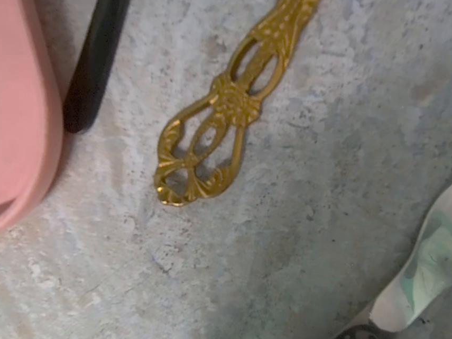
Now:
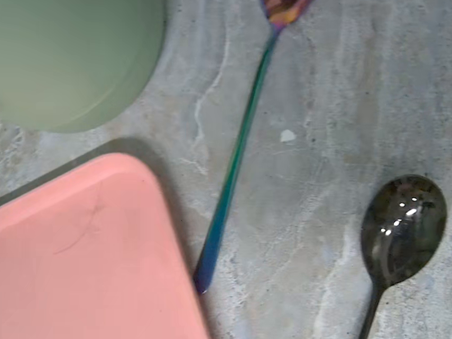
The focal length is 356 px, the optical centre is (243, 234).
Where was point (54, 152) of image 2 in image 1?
out of view
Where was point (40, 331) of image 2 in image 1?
out of view
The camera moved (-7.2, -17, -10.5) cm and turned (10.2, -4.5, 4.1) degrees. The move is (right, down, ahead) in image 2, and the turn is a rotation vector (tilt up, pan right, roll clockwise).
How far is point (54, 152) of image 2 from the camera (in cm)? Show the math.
Match in image 1: out of view, so can't triangulate
Depth ≈ 22.6 cm
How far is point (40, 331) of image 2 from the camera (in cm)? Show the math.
Match in image 1: out of view, so can't triangulate
Depth ≈ 23.9 cm
